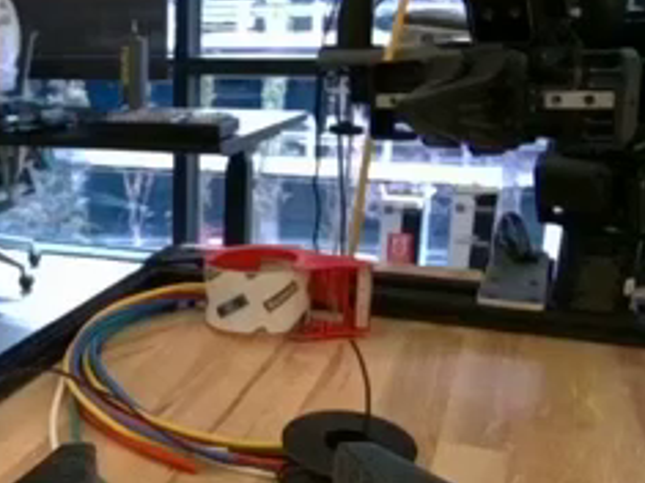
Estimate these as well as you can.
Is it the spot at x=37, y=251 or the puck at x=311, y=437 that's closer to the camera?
puck at x=311, y=437

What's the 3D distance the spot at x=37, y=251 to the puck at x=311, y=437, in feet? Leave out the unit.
10.7

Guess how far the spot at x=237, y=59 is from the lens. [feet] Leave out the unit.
11.6

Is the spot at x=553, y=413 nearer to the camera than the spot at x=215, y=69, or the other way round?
spot at x=553, y=413

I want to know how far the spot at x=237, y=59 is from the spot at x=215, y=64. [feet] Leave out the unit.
0.3

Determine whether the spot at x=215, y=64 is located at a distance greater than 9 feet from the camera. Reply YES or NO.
YES.

